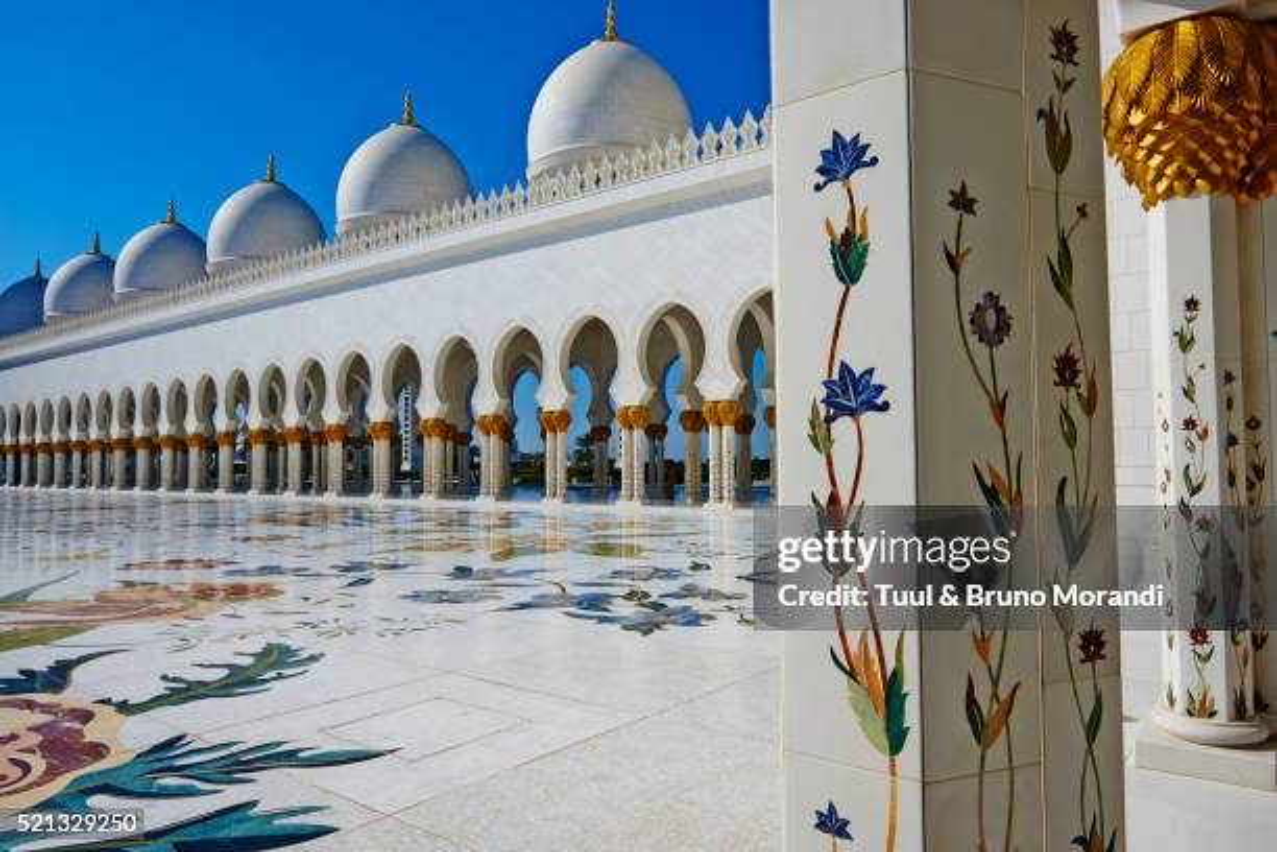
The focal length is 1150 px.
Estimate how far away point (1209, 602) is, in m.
4.95
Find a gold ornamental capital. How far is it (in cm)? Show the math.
Pixel: (1196, 109)
Opposite edges: (1148, 207), (1227, 17)
Size in the image = √((1227 - 1148)² + (207 - 17)²) = 206 px
Actual size ≈ 85.6 cm
Depth = focal length · actual size / size in the image = 1150 · 85.6 / 206 = 477.9 cm
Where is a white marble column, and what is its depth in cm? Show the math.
Pixel: (1209, 460)
Opposite edges: (1205, 197), (1213, 744)
Size in the image = √((1213 - 1205)² + (744 - 197)²) = 547 px
Actual size ≈ 236.3 cm
Depth = focal length · actual size / size in the image = 1150 · 236.3 / 547 = 496.8 cm
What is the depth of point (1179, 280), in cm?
498.4
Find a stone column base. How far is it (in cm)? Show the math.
Pixel: (1205, 756)
Opposite edges: (1136, 742), (1275, 773)
Size in the image = √((1275 - 1136)² + (773 - 742)²) = 142 px
Actual size ≈ 59.4 cm
Depth = focal length · actual size / size in the image = 1150 · 59.4 / 142 = 481.1 cm
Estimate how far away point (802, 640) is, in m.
3.14
